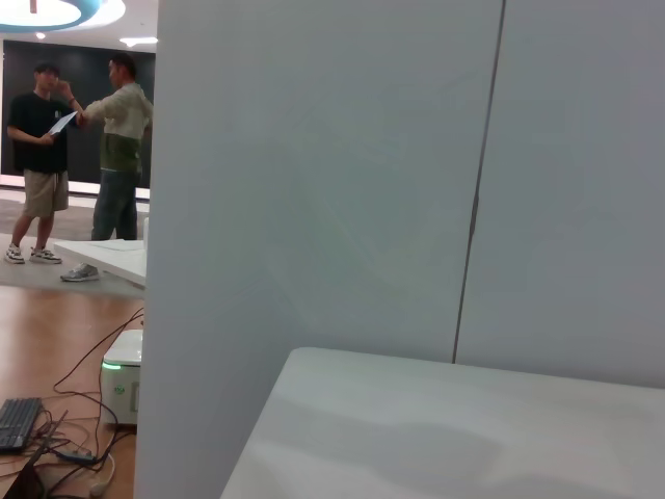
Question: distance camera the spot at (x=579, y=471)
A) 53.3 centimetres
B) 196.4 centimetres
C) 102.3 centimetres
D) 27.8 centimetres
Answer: A

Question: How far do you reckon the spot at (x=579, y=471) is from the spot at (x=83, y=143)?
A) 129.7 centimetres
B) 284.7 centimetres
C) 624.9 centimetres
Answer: C

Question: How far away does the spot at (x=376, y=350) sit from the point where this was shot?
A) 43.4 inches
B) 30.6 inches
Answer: B

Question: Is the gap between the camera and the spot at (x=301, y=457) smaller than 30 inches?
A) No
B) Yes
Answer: B

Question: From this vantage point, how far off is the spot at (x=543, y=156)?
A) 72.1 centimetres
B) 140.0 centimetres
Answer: A

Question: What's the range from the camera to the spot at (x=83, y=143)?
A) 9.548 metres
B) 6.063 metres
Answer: B

